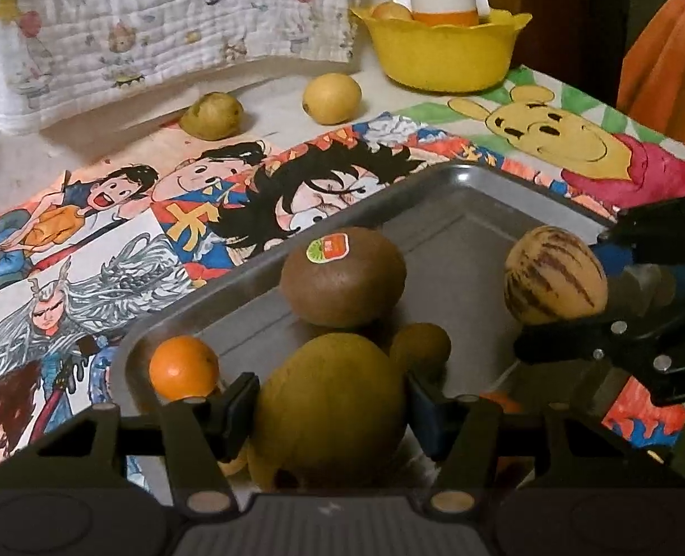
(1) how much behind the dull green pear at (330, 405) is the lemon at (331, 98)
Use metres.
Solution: 0.270 meters.
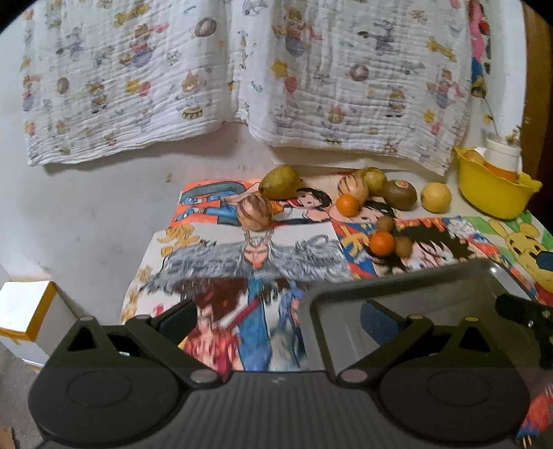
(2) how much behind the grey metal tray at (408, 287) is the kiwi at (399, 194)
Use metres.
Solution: 0.129 meters.
